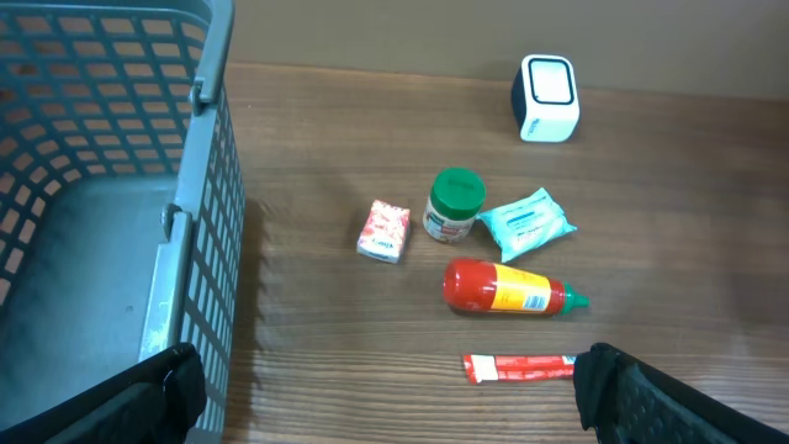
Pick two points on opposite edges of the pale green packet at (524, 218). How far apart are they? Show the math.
Physical size ≈ 6.8 cm
Edge pixels: (517, 202), (538, 246)
Size in the image = √((538 - 517)² + (246 - 202)²) = 49 px
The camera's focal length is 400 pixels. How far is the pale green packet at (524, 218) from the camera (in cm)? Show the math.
Distance from the camera = focal length × physical size / size in the image = 400 × 6.8 / 49 = 55.5 cm
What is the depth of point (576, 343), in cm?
48.8
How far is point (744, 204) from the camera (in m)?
0.641
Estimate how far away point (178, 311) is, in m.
0.188
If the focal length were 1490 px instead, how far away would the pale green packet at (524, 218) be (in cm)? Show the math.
Distance from the camera = focal length × physical size / size in the image = 1490 × 6.8 / 49 = 206.8 cm
